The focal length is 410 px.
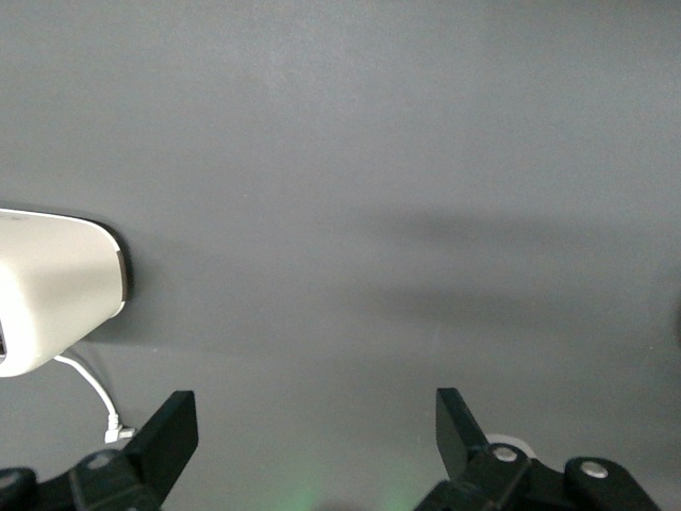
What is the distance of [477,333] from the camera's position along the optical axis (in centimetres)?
51.6

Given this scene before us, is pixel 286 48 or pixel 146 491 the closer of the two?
pixel 146 491

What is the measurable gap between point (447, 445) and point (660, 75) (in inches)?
18.04

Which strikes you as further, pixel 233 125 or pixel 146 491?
pixel 233 125

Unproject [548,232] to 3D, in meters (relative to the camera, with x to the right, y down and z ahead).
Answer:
(0.233, -0.031, 0.466)

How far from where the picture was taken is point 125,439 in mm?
618

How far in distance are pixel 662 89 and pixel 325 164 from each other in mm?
350

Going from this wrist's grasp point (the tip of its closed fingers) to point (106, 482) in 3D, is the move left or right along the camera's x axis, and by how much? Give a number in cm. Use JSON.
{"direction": "left", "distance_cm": 4.7}

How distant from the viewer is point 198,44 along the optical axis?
1.430 feet

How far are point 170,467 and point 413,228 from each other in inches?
15.32

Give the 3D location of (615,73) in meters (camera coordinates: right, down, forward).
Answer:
(0.272, -0.186, 0.409)

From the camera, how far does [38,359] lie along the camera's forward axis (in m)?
0.407

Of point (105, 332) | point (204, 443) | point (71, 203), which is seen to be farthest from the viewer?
point (204, 443)

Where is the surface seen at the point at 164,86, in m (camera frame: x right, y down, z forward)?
(-0.199, -0.192, 0.453)

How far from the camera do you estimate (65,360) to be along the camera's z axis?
0.571 meters

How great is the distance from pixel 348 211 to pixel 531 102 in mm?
224

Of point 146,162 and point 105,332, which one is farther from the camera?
point 105,332

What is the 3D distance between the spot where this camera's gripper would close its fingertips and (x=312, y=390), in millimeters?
422

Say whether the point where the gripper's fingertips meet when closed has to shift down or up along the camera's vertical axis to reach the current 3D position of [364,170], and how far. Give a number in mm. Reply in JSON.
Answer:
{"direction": "up", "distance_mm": 162}

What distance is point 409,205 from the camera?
47.2 centimetres

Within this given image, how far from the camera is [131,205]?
1.649ft

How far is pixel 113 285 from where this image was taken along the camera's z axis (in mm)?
495

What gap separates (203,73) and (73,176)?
0.684 feet

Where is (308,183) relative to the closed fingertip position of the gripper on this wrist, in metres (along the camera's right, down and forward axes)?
(-0.031, -0.150, 0.310)

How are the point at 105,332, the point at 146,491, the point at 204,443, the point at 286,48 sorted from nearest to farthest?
the point at 146,491
the point at 286,48
the point at 105,332
the point at 204,443

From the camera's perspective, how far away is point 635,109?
16.41 inches

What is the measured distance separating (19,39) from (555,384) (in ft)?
2.467
